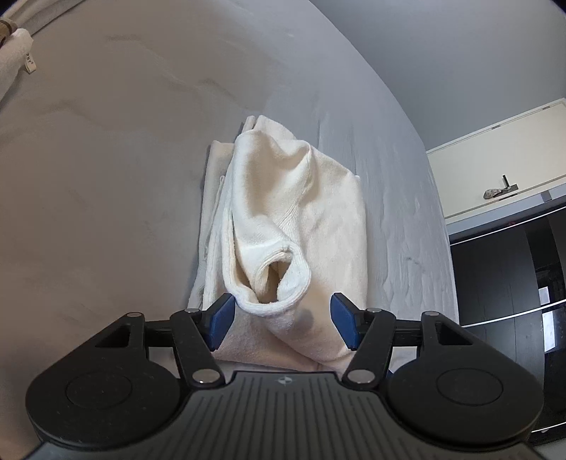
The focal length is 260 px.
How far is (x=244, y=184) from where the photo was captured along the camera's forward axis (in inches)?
7.45

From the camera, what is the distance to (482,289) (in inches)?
60.51

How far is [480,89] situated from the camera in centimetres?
153.1

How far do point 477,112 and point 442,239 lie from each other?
1.786 meters

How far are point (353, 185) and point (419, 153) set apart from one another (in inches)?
37.22

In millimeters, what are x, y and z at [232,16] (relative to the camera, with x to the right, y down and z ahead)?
(-92, -385, 337)

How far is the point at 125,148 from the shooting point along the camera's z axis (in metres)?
0.182

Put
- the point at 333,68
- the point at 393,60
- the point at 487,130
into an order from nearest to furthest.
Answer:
the point at 333,68 → the point at 393,60 → the point at 487,130

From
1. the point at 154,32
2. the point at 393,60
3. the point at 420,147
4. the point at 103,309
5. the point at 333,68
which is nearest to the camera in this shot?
the point at 103,309

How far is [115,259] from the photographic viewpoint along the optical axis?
0.160 m

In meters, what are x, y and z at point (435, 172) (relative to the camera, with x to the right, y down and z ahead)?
(1.455, -0.601, 2.179)

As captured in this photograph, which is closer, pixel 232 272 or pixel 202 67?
pixel 232 272

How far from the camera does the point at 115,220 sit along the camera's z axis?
0.546ft

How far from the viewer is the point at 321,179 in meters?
0.305

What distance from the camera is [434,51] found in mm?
1385

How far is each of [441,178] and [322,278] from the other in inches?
95.37

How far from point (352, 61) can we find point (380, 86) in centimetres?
24.8

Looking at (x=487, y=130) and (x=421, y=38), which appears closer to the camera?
(x=421, y=38)

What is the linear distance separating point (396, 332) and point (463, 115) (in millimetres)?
2630

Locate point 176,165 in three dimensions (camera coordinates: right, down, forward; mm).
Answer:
(-96, -62, 215)

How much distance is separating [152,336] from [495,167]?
256.4 cm

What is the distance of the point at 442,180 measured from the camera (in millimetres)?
2090

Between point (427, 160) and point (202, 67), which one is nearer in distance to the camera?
point (202, 67)
